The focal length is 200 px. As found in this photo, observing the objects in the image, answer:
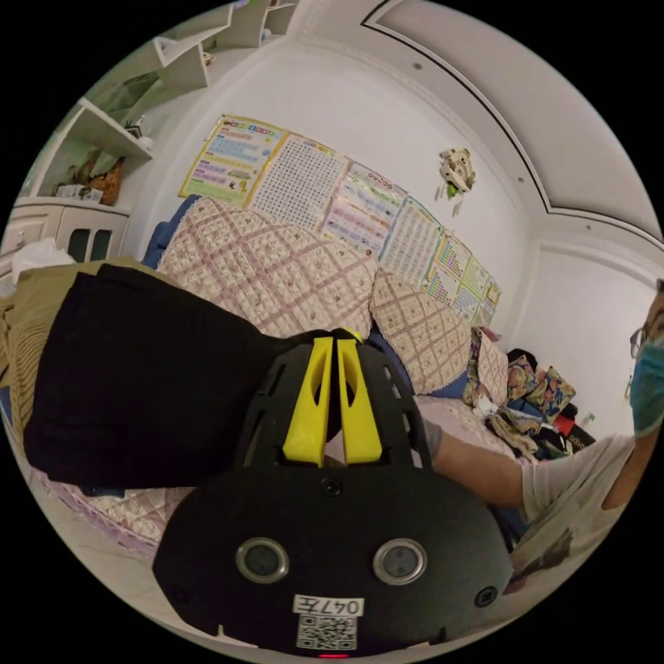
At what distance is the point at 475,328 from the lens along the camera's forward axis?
6.365 ft

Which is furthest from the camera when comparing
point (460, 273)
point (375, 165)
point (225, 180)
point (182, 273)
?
point (460, 273)

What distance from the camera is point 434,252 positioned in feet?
6.00

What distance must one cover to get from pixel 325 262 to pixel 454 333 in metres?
1.32

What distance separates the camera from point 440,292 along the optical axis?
2.05m

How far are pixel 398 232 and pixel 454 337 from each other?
1.11 metres

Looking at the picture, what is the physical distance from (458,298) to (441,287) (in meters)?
0.37

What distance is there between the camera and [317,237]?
1088 millimetres

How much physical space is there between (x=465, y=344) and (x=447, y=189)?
170.9 centimetres

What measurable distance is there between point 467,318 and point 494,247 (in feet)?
3.81

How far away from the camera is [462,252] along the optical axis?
1925 mm

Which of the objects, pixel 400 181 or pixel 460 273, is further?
pixel 460 273

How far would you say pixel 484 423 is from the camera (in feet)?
4.80

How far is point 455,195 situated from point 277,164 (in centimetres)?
191.1

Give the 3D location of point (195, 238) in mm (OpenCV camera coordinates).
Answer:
(-735, -523, 805)

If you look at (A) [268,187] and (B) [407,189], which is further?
(B) [407,189]

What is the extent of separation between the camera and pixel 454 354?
1.58m

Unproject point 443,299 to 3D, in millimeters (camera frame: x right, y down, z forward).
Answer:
(1277, -438, 2043)

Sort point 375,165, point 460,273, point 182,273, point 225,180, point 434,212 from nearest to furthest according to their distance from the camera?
point 182,273 < point 225,180 < point 375,165 < point 434,212 < point 460,273

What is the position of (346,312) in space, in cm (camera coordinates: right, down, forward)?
(8.1, -14.7, 116.3)

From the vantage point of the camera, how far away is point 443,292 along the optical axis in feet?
6.77

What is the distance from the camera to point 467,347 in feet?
5.62

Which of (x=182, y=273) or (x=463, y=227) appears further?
(x=463, y=227)
